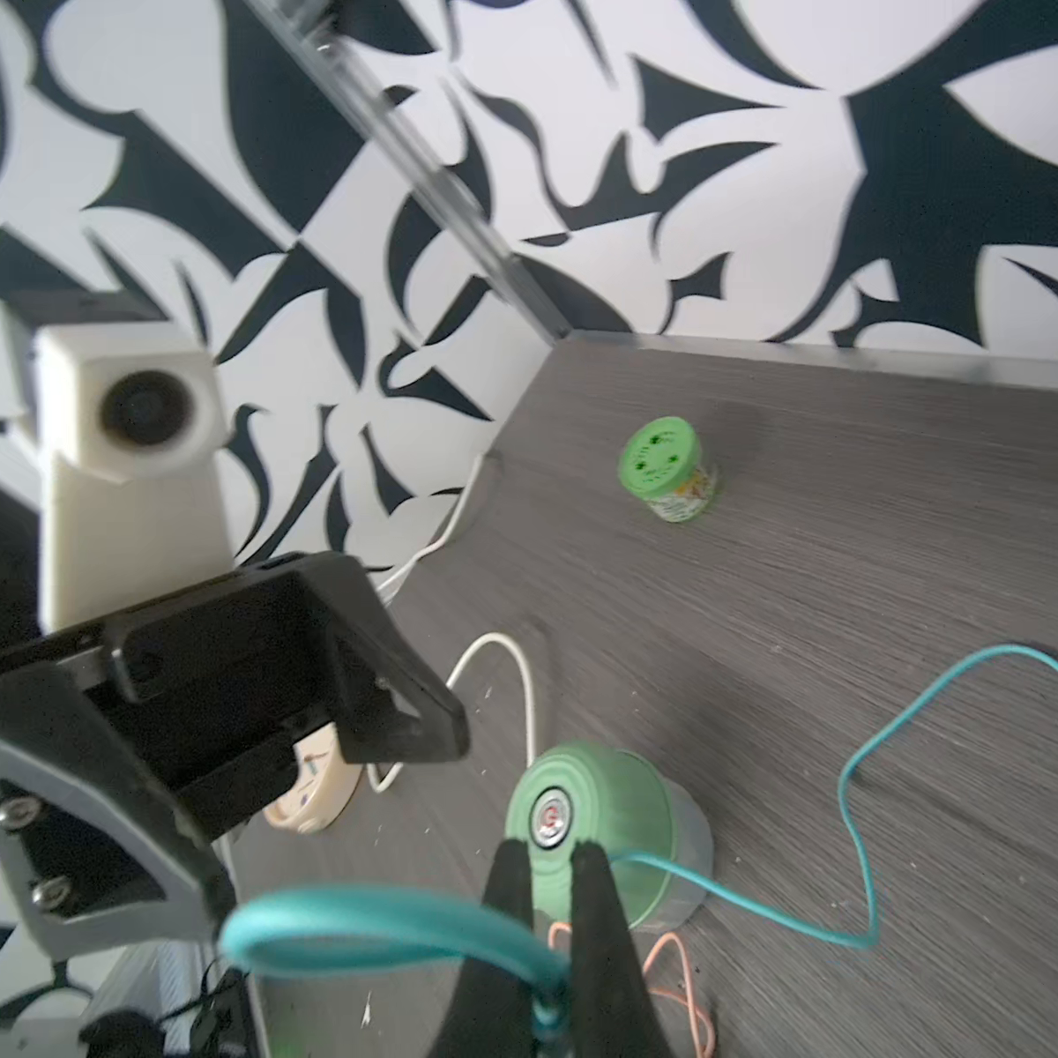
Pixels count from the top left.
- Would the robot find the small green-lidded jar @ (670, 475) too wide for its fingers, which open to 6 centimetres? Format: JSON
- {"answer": true}
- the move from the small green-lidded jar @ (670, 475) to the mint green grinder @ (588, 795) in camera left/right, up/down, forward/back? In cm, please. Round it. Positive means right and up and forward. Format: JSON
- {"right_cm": -6, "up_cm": -17, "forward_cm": -16}
